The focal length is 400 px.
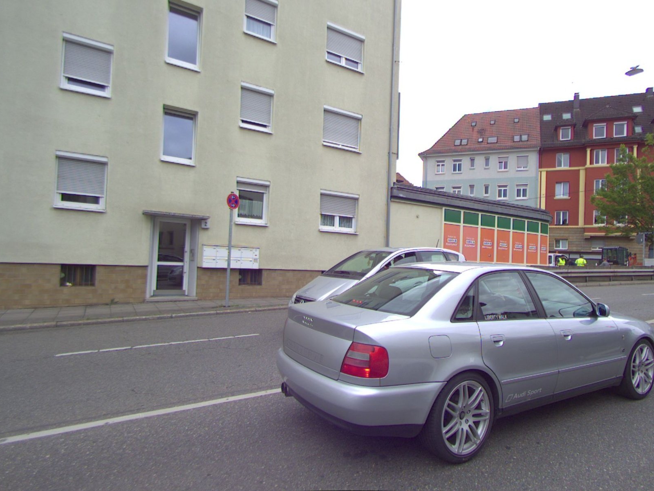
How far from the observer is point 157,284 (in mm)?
13152

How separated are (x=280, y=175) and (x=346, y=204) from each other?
9.10 ft

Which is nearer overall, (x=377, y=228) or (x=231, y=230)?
(x=231, y=230)

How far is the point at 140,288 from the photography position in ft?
37.6

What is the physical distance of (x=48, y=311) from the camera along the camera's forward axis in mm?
9605

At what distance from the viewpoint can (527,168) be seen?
47.4 meters

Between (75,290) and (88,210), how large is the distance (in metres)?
1.98

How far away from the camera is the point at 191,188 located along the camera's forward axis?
12064 millimetres

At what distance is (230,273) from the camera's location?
41.6 ft

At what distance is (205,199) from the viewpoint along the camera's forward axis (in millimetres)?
12279

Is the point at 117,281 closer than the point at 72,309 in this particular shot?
No

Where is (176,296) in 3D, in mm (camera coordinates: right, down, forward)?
(-4271, 1406, 11802)

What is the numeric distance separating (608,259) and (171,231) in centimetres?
2427

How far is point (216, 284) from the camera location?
12.5 metres

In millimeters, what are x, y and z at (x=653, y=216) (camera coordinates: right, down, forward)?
(20646, -1783, 24146)

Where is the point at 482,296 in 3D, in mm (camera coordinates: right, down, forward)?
(1720, 545, 4335)

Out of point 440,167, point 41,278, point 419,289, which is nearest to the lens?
point 419,289

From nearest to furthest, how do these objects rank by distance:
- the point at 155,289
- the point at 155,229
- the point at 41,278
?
the point at 41,278 → the point at 155,289 → the point at 155,229

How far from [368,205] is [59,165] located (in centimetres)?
952

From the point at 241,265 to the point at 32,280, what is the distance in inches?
206

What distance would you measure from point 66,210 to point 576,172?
165 ft

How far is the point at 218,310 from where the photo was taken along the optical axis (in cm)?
1025

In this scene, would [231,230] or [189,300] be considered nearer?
[189,300]
